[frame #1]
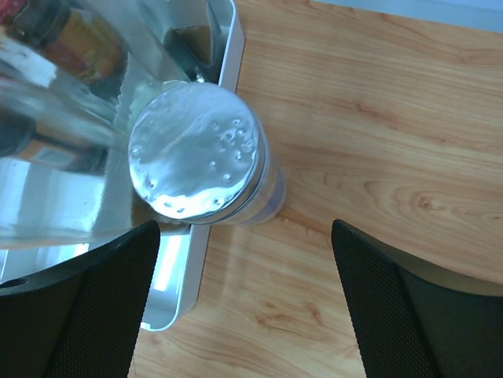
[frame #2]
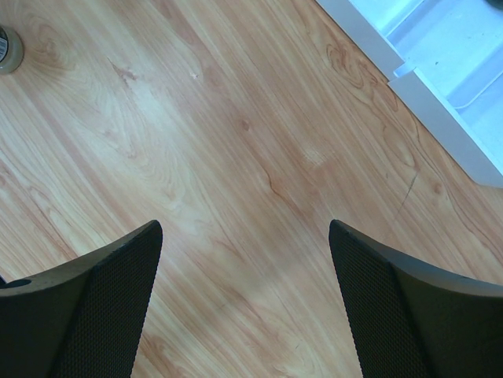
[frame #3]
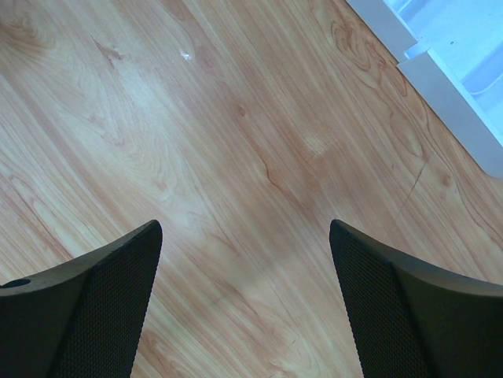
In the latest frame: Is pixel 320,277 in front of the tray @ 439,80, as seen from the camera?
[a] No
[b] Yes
a
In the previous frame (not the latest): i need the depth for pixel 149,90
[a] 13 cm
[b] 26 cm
b
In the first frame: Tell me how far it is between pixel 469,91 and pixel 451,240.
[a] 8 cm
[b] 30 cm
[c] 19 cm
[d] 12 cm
d
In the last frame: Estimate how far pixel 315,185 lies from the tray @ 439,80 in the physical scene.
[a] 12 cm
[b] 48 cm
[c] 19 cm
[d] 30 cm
a
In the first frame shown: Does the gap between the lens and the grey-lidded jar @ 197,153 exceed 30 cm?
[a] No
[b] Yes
a
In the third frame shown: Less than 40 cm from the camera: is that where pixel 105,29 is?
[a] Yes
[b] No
a
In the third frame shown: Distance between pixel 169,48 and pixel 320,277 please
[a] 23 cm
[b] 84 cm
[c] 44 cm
a
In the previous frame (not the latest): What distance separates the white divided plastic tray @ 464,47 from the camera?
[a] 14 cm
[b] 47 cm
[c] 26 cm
c
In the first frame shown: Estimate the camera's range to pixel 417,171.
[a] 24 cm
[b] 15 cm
a
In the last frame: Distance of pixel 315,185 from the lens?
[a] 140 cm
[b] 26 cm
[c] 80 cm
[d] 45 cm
b
